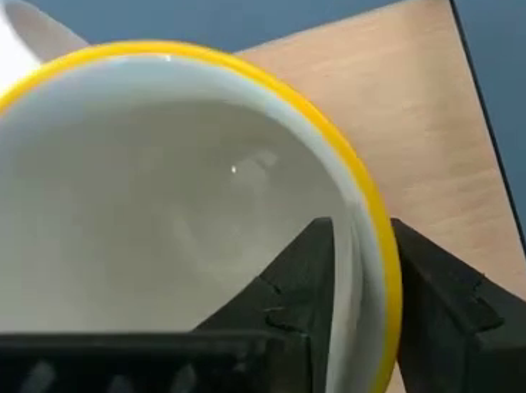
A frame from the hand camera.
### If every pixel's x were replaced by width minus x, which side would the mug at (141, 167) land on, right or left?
Right.

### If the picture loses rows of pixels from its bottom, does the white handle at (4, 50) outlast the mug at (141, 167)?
Yes.

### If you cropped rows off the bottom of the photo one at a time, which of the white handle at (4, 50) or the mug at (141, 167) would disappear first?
The mug.

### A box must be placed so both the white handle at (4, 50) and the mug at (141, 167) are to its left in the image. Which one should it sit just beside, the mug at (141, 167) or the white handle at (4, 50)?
The mug.

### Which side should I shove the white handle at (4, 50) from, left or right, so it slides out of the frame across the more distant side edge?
Left.

